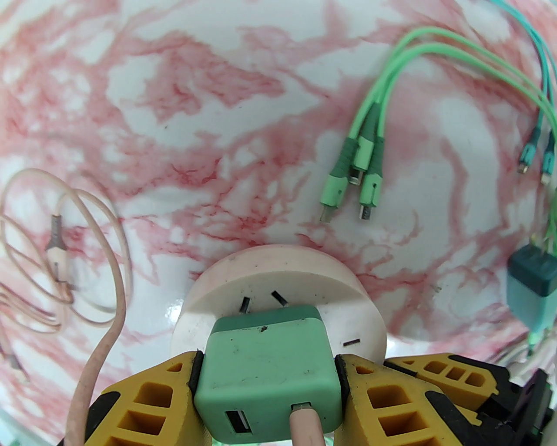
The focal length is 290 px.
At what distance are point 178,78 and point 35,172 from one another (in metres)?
0.108

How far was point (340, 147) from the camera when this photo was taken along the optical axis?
12.7 centimetres

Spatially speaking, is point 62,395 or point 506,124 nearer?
point 506,124

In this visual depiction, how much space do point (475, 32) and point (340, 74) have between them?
100 millimetres

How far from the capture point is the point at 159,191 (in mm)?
134

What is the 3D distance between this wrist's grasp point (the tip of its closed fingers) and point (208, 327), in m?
0.028

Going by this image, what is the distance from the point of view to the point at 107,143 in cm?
12.8

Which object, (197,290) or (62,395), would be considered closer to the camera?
(197,290)

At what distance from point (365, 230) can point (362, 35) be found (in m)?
0.096

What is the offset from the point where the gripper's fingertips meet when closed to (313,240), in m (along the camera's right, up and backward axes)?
(0.025, 0.038, -0.046)

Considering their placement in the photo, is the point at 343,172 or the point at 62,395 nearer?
the point at 343,172

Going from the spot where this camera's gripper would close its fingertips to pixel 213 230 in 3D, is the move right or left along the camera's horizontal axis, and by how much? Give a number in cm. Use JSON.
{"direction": "left", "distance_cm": 2.2}

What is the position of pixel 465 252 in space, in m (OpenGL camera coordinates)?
(0.110, -0.016, -0.138)

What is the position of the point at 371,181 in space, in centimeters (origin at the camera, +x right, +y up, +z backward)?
(4.5, 1.9, -12.4)

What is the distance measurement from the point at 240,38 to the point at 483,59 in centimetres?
13.7

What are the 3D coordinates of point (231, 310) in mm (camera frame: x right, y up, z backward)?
(-15, -33, -109)

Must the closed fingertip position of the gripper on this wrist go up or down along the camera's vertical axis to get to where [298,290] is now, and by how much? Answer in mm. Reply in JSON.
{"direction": "up", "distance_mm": 21}

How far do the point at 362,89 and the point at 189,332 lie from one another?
0.131 m

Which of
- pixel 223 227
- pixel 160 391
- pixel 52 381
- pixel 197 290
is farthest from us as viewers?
pixel 52 381

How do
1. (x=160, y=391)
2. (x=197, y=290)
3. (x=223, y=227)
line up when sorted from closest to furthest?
(x=160, y=391) → (x=197, y=290) → (x=223, y=227)

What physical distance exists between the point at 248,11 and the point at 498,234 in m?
0.185

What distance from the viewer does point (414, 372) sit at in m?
0.109

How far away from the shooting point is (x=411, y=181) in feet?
0.426

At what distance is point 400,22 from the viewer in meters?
0.110

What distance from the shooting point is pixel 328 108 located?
12.3cm

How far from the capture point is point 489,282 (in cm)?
14.2

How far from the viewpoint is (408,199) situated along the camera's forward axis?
0.132 meters
